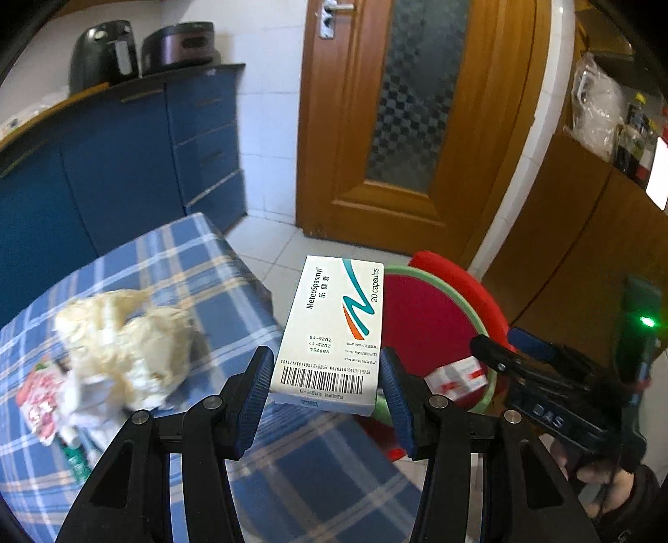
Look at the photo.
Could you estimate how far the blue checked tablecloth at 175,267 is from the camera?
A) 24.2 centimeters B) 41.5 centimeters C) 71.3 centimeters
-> A)
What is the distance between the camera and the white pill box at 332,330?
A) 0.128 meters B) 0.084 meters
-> A)
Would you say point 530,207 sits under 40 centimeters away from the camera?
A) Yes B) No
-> B)
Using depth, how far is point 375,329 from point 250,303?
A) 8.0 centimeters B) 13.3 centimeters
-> B)
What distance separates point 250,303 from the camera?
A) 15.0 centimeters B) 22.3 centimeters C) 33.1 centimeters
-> B)
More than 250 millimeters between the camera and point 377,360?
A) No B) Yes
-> A)
